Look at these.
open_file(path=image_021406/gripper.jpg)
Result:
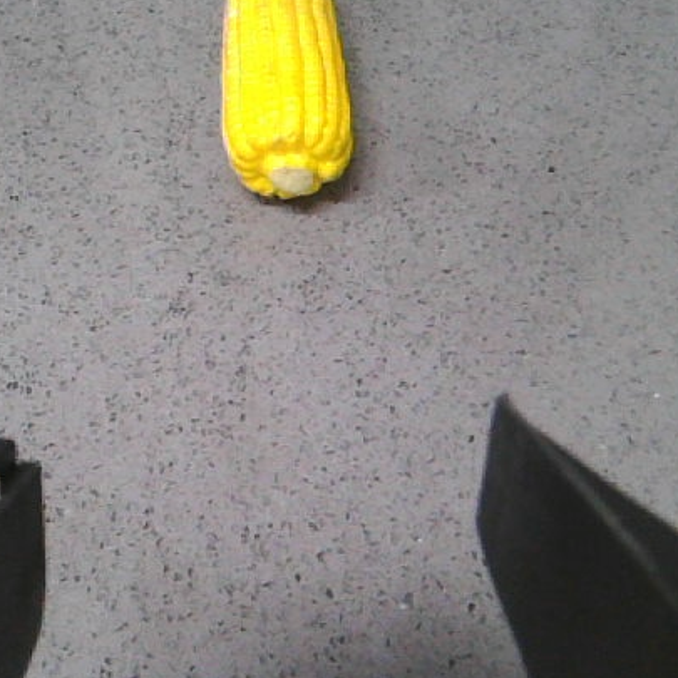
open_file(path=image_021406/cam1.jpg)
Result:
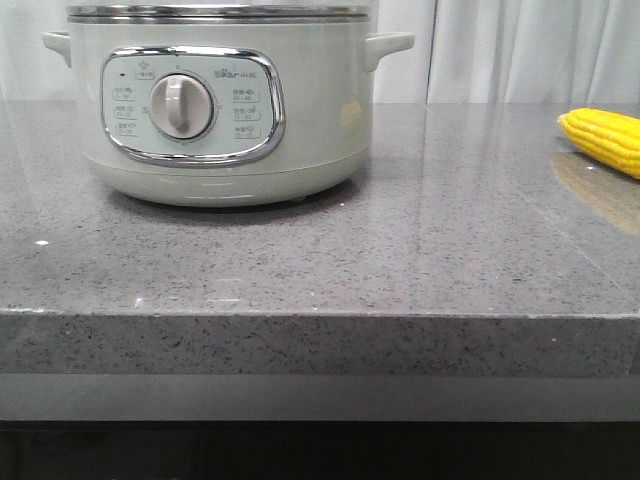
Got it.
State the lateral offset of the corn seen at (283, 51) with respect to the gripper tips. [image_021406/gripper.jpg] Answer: right: 1.2 centimetres
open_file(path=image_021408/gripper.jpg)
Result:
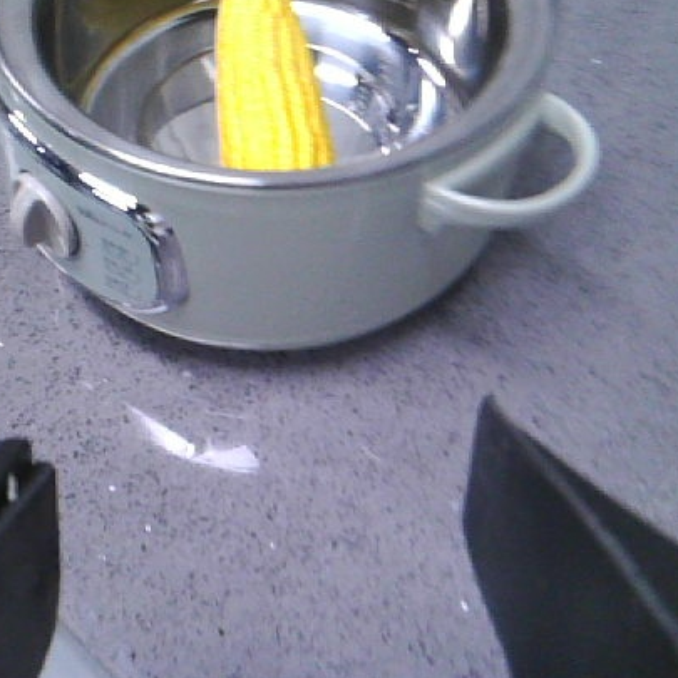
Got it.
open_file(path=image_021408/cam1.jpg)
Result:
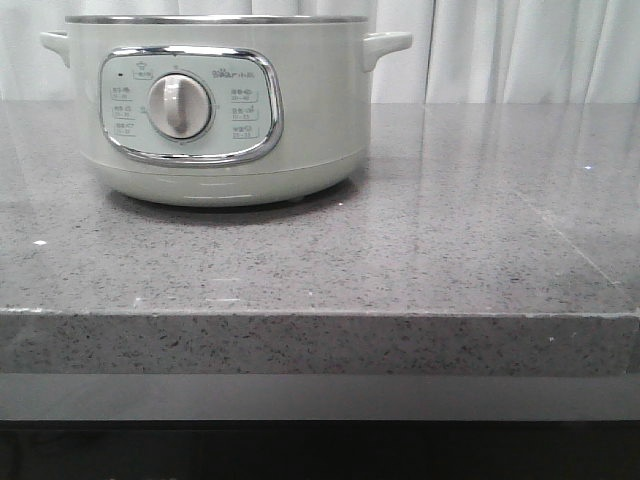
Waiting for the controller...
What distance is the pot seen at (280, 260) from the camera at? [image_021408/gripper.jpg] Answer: around 31.1 centimetres
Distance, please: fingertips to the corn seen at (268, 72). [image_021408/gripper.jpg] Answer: around 28.4 centimetres
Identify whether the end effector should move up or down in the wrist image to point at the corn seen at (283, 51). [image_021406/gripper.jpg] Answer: up
